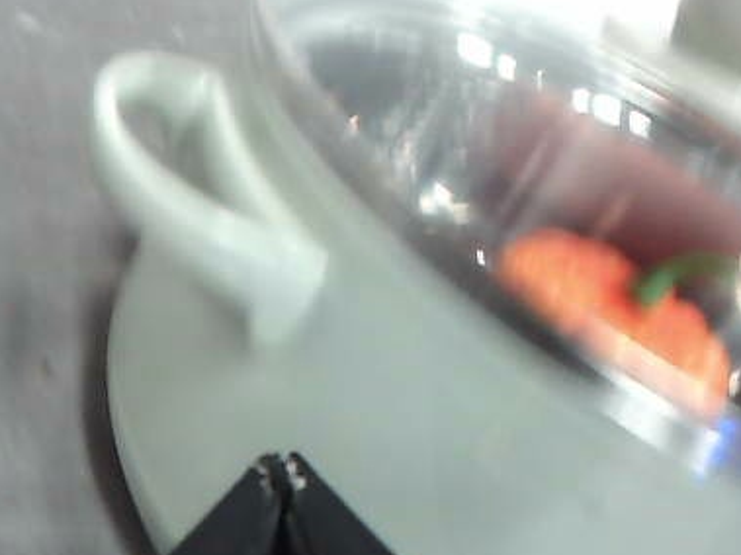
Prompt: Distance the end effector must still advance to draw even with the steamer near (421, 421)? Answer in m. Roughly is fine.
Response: around 0.04 m

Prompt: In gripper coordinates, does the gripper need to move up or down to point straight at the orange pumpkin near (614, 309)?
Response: down

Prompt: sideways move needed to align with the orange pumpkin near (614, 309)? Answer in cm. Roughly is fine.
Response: right: 12 cm

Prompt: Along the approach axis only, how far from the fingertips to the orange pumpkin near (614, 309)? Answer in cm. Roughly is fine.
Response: around 18 cm

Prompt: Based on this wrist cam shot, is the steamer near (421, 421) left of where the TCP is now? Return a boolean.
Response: false

